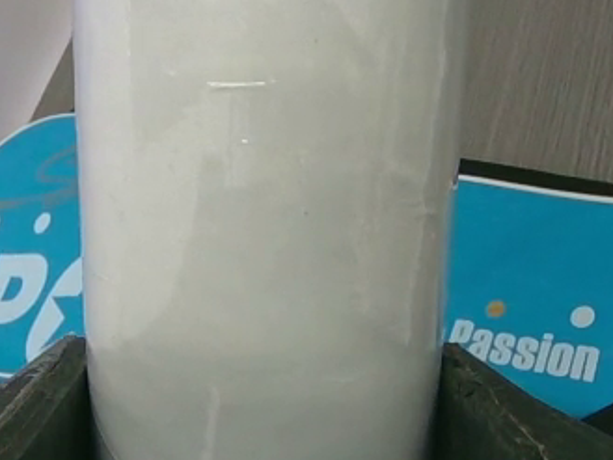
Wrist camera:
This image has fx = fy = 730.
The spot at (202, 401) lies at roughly 0.10 m from the camera.
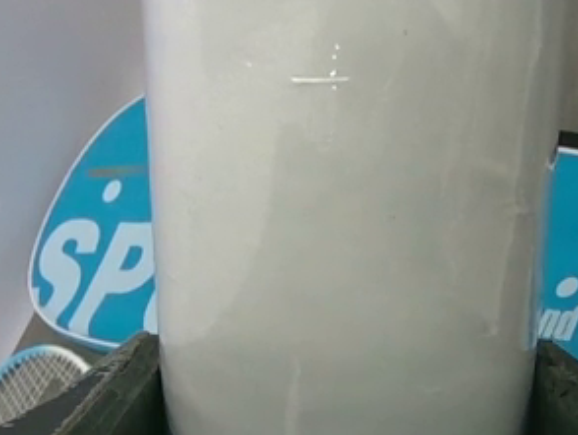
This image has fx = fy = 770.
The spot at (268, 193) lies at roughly 0.10 m from the camera.
